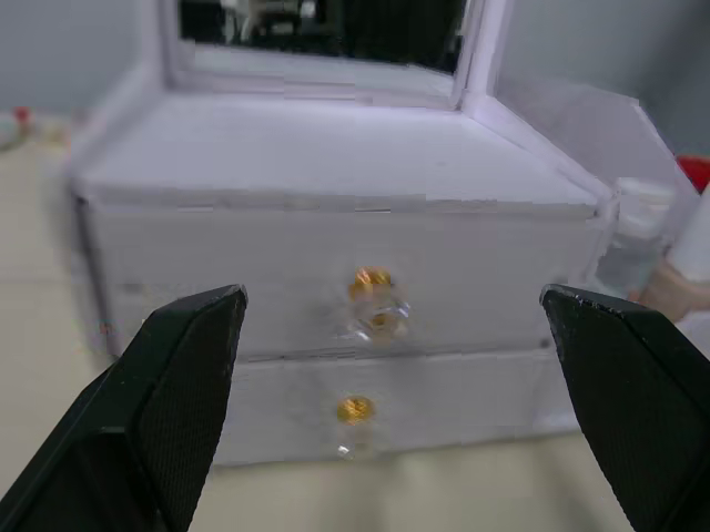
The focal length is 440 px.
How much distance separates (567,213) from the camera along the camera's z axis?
13.7 cm

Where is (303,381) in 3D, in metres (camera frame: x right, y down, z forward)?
(-0.017, 0.041, 0.150)

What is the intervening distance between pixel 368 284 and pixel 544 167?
0.088m

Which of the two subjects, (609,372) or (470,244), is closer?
(609,372)

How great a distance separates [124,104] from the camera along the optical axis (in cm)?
16.6

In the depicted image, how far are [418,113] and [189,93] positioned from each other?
0.388 feet

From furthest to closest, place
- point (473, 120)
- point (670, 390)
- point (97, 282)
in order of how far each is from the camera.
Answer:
point (473, 120) > point (97, 282) > point (670, 390)

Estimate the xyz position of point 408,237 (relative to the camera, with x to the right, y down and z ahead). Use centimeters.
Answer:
(1.7, -0.8, 12.9)

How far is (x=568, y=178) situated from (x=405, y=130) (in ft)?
0.250

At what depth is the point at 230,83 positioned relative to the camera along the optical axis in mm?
218

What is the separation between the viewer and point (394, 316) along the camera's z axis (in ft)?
0.454

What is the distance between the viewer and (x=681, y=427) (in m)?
0.060

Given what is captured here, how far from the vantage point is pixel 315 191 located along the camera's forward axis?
0.123 m

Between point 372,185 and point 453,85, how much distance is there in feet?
0.446

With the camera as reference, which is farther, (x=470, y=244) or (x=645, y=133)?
(x=645, y=133)

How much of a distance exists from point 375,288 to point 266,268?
3.3 centimetres

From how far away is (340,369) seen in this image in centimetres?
15.0

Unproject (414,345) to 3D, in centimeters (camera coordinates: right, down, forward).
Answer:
(2.1, 2.8, 15.0)

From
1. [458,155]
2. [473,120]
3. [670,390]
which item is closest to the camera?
[670,390]

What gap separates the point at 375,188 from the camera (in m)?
0.129

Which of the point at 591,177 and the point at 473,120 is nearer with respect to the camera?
the point at 591,177

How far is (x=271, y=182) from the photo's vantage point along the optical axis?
5.00 inches
